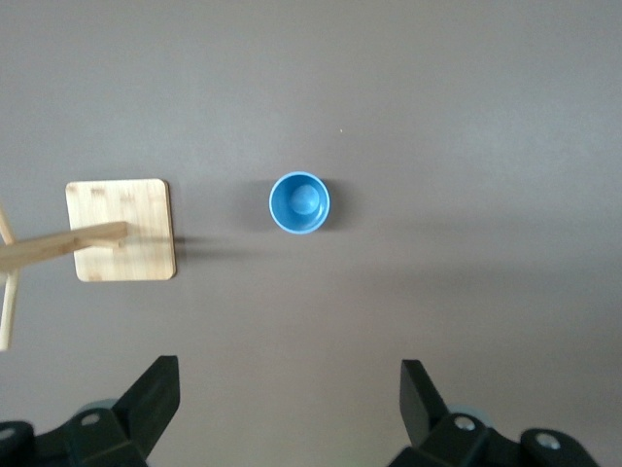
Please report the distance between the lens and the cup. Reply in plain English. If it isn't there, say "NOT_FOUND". Relative to the camera, the cup sits at a depth of 58.0 centimetres.
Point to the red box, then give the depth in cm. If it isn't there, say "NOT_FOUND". NOT_FOUND
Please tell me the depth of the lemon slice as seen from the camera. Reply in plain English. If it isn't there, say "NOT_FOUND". NOT_FOUND
